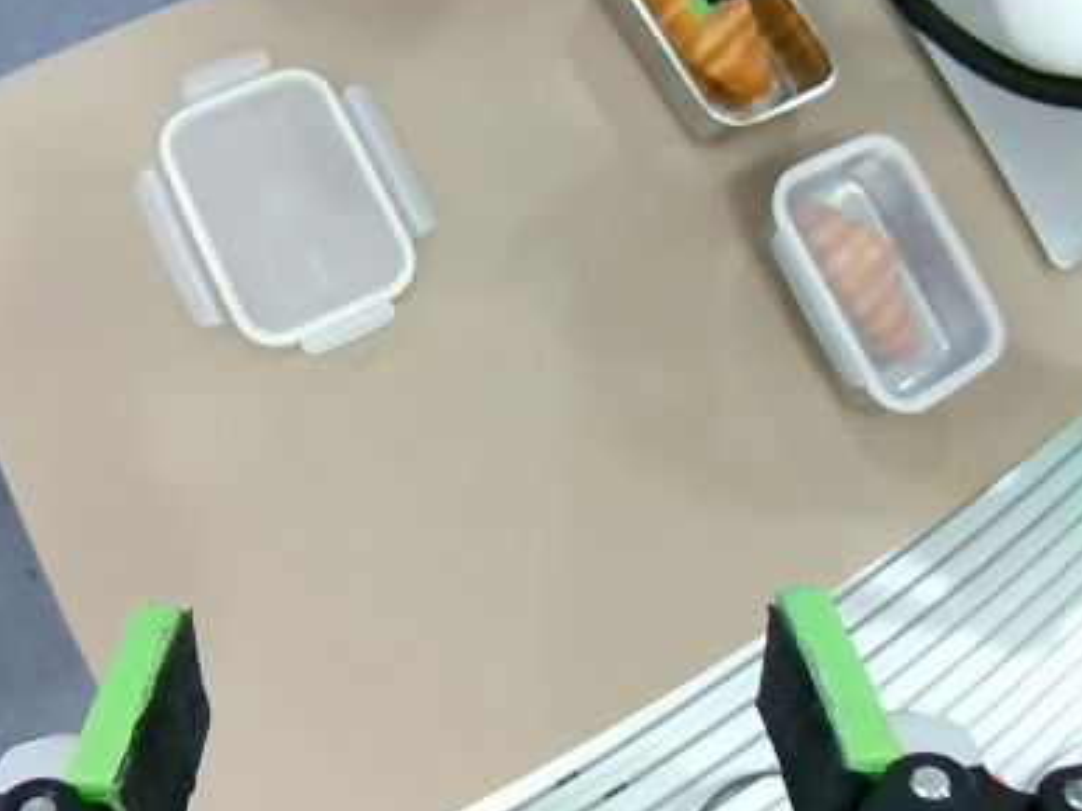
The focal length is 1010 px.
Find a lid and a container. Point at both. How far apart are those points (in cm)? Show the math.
Lid: pixel (289, 205), depth ≈ 68.1 cm
Container: pixel (887, 269), depth ≈ 72.1 cm
Gap in the image plane ≈ 43.8 cm
Depth gap = 72.1 − 68.1 = 4.0 cm
Distance = √(gap in the image plane² + depth gap²) = √(43.8² + 4.0²) = 44.0 cm
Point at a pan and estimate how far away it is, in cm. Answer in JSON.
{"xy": [795, 40], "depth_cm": 74.8}
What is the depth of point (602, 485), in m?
0.67
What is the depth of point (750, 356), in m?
0.71
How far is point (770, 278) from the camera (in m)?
0.73
